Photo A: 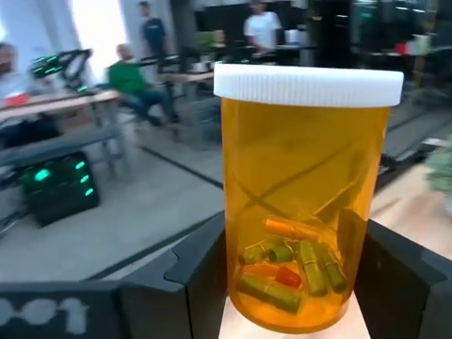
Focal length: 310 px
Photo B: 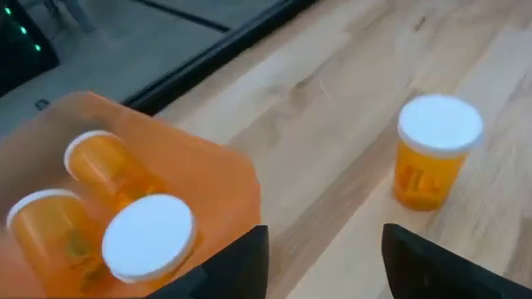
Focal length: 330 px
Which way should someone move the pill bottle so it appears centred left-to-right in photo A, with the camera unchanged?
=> left
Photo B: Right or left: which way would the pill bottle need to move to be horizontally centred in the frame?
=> left
